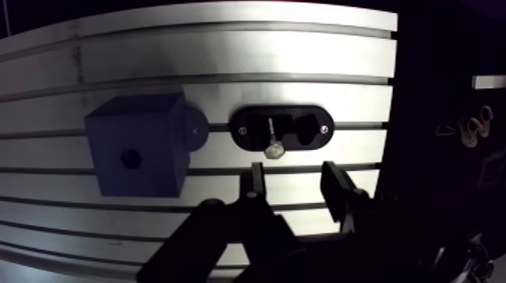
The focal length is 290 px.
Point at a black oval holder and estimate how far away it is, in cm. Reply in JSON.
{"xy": [301, 128], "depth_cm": 25.6}
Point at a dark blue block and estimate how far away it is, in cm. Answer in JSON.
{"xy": [135, 147], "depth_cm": 21.9}
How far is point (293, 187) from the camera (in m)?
0.318
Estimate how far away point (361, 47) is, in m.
0.258
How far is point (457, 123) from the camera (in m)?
1.309
